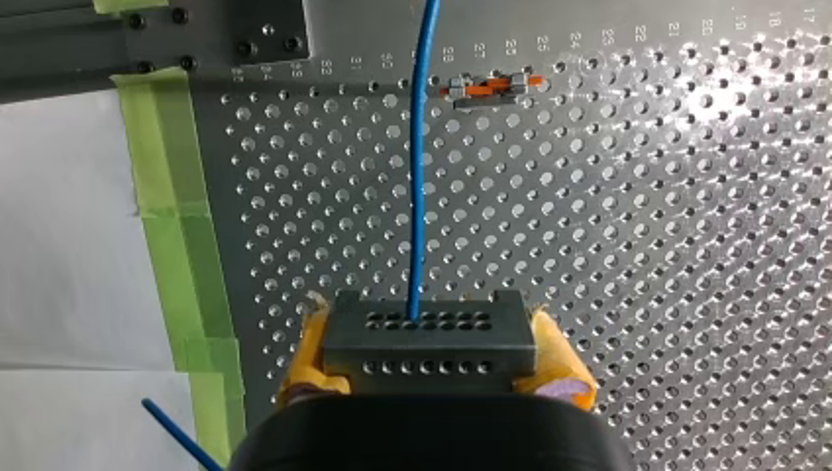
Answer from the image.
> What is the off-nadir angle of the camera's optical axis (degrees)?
13 degrees
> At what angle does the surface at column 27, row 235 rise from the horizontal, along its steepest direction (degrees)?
3 degrees
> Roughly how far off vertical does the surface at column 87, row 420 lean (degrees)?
86 degrees
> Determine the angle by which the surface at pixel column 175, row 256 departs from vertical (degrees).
90 degrees
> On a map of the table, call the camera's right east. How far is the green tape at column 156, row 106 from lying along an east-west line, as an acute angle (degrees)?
84 degrees
